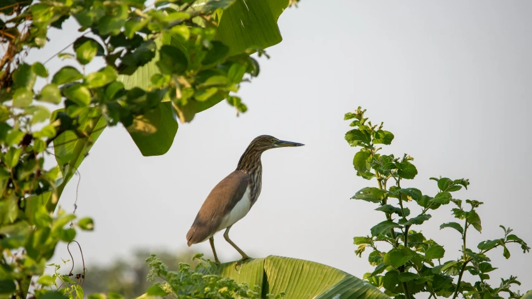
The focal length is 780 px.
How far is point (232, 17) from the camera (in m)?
1.473
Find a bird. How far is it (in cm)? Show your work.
Position in the image: (234, 196)
Edges: (189, 246), (272, 136)
Size in pixels = sqrt((272 - 189)**2 + (246 - 136)**2) = 138 px
Real size ~ 28.0 cm
Depth = focal length * real size / size in pixels = 780 * 28.0 / 138 = 158.3 cm
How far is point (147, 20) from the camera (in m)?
0.838
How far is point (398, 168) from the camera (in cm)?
125.3
